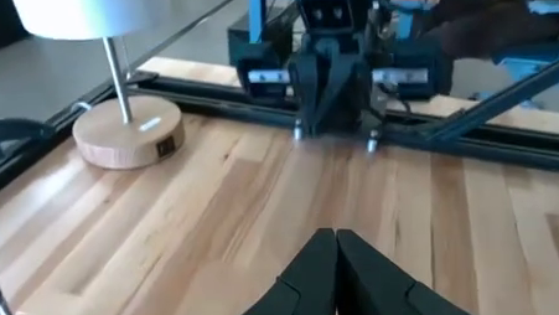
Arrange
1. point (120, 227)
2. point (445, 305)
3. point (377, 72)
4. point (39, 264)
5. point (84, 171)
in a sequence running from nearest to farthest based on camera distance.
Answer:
point (445, 305) → point (377, 72) → point (39, 264) → point (120, 227) → point (84, 171)

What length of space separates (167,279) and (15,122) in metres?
0.315

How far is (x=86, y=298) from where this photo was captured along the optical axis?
0.370m

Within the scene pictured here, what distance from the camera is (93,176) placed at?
514 millimetres

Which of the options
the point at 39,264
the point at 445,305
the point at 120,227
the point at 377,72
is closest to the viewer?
the point at 445,305

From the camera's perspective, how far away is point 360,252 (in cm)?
8.8

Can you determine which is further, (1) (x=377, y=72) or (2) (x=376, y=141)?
(2) (x=376, y=141)

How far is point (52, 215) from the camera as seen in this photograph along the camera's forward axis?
0.459 m

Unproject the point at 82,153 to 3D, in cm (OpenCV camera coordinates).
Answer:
(-25.1, -0.5, 52.9)

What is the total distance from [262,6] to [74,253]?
1.372 meters

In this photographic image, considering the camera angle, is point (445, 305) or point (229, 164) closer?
point (445, 305)

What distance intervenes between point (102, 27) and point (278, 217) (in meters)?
0.268

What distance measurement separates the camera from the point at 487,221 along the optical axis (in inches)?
17.65

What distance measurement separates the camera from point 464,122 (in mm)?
534

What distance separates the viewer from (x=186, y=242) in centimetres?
42.5

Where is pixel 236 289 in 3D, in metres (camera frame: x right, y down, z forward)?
(-0.041, 0.125, 0.377)

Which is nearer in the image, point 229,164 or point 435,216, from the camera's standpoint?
point 435,216

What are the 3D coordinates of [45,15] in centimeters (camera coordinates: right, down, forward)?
(-22.8, -13.8, 41.2)

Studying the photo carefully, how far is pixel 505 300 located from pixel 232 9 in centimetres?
354.9

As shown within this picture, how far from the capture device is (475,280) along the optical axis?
1.245ft

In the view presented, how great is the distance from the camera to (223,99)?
661mm

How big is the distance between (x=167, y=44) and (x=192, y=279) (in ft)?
8.826

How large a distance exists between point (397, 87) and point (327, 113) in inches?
2.79
